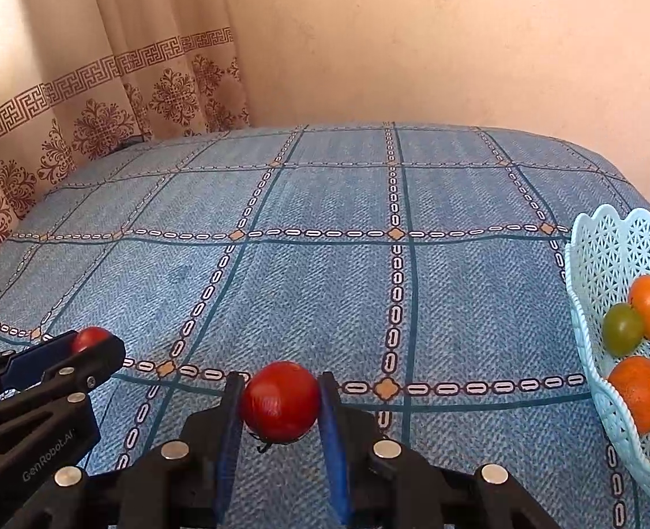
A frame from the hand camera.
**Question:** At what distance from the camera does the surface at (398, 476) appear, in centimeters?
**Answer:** about 6.7 cm

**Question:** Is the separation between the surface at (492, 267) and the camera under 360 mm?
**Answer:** yep

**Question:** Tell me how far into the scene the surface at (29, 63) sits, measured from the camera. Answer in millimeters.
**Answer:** about 345 mm

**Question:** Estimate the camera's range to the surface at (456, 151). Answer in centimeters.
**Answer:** about 37.5 cm

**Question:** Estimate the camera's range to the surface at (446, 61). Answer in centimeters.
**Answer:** about 87.4 cm

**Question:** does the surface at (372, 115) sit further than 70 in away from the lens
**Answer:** nope

